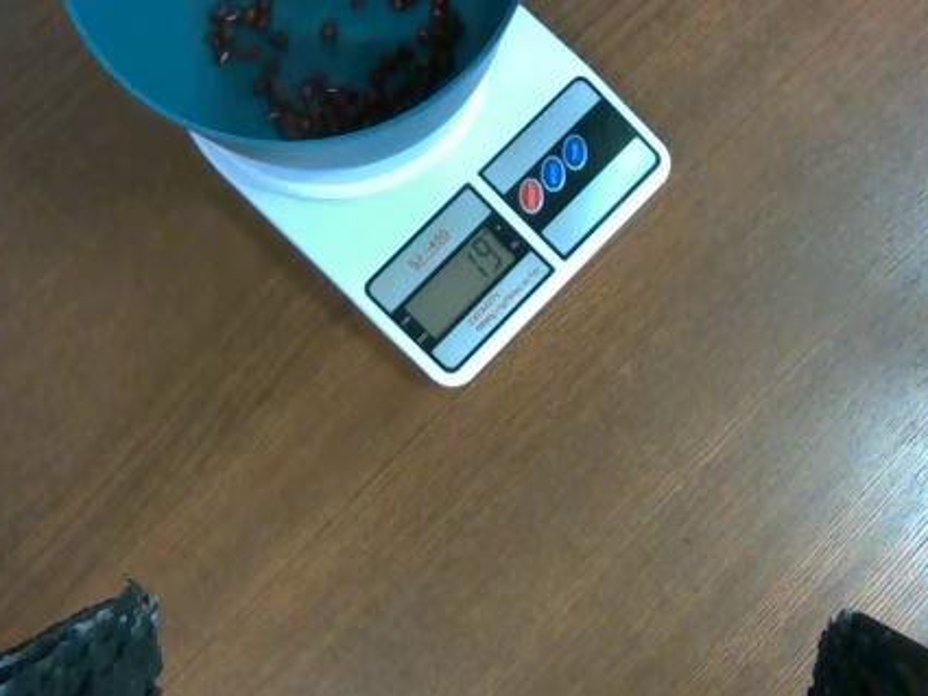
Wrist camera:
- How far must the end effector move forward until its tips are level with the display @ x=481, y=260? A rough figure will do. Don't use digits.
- Twenty-four centimetres.
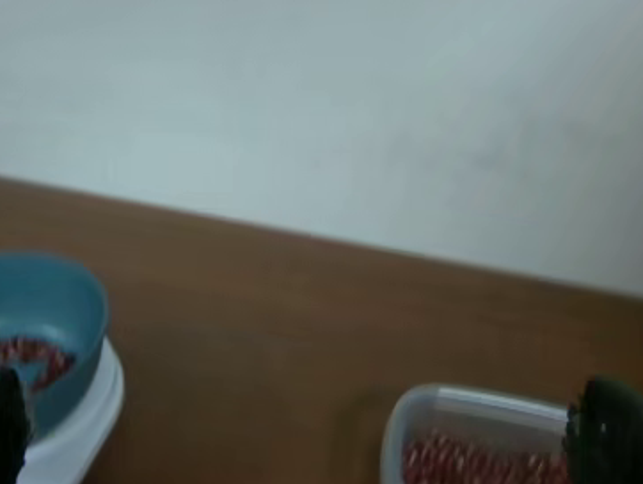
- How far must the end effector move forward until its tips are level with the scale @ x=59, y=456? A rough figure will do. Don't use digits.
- Twenty centimetres.
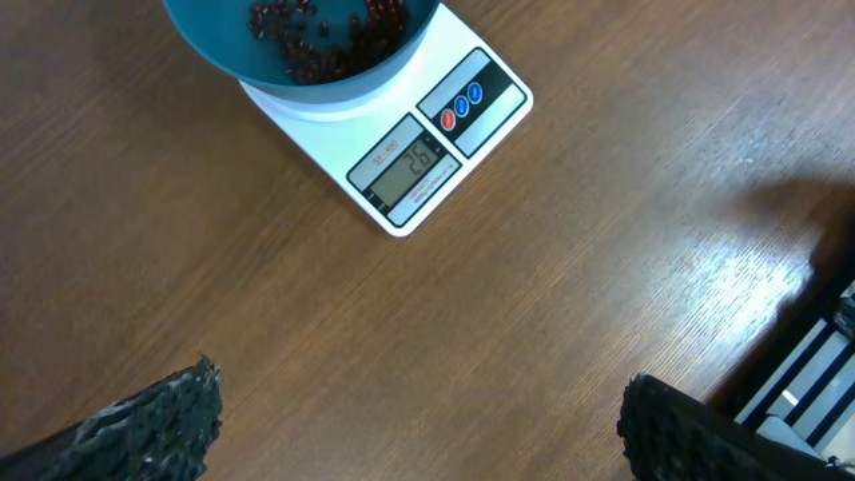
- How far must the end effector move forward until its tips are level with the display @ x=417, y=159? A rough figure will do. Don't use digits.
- Twenty-four centimetres.
